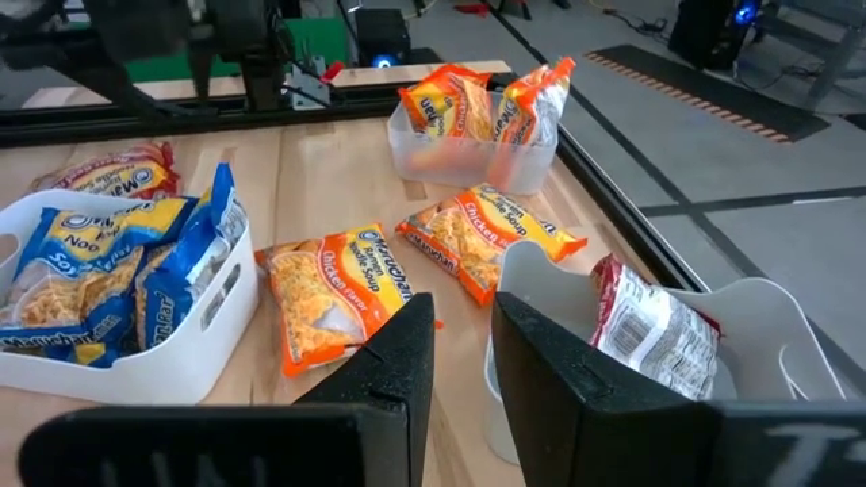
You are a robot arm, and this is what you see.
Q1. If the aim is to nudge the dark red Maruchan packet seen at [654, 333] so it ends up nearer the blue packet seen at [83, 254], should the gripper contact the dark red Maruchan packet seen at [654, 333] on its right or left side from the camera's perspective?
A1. right

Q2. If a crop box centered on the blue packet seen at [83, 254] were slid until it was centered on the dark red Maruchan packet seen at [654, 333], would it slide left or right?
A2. right

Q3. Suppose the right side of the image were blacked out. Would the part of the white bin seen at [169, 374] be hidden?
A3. no

